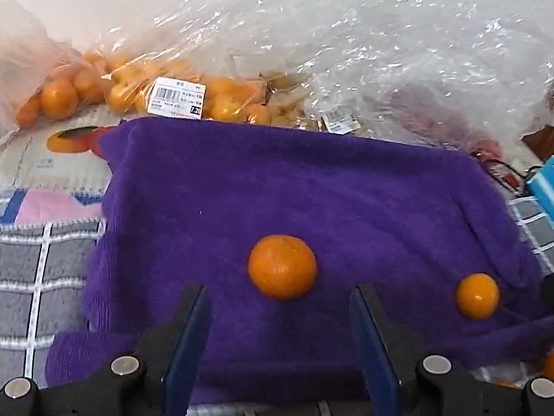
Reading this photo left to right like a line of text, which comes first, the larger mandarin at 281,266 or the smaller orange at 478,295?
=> the larger mandarin
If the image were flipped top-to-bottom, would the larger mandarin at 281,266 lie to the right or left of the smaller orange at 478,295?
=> left
